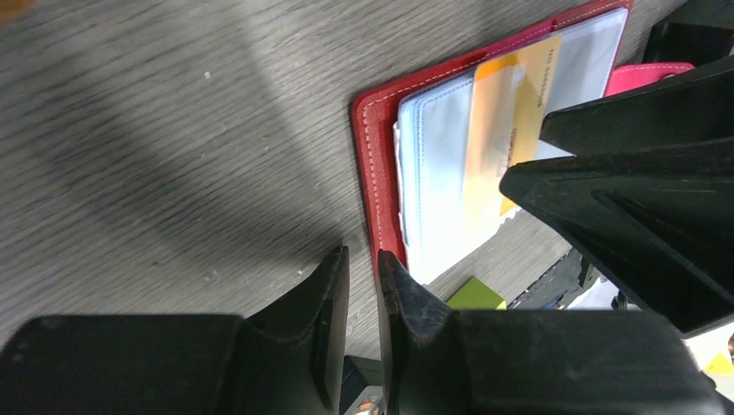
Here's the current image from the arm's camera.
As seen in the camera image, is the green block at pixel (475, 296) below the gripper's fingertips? Yes.
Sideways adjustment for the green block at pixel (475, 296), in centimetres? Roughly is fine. right by 7
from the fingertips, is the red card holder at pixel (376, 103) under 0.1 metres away Yes.
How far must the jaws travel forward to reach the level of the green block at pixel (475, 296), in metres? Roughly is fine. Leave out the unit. 0.02
